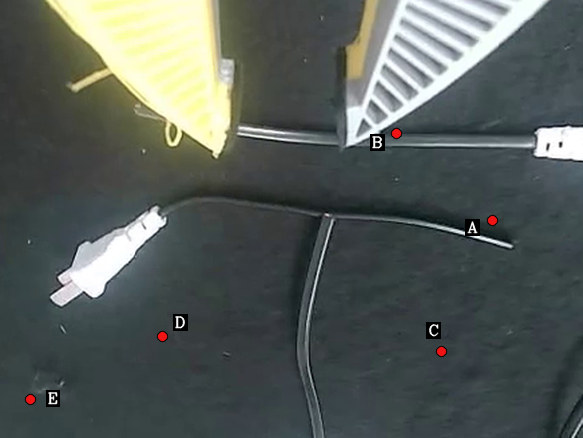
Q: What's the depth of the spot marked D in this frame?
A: 26.4 centimeters
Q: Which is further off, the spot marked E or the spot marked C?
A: the spot marked E
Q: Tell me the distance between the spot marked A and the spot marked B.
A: 4.7 centimeters
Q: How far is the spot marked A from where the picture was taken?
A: 21.5 centimeters
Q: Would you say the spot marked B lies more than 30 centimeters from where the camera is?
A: no
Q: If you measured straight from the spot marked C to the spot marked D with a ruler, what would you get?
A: 11.8 centimeters
